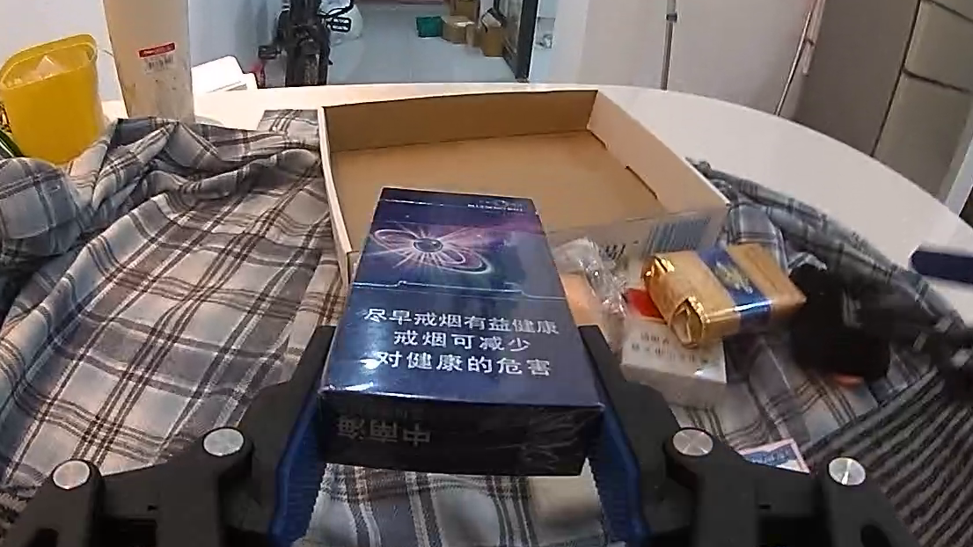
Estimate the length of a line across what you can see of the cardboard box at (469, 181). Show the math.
Actual size ≈ 25.8 cm
Endpoints: (328, 192), (688, 164)
Apparent size = √((688 - 328)² + (192 - 164)²) = 361 px
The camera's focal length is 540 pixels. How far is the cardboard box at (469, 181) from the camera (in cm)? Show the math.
Distance from the camera = focal length × actual size / apparent size = 540 × 25.8 / 361 = 38.6 cm
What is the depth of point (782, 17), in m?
1.601
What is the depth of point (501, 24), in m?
3.008
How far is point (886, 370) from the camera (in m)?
0.225
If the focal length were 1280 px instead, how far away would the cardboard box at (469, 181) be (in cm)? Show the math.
Distance from the camera = focal length × actual size / apparent size = 1280 × 25.8 / 361 = 91.5 cm
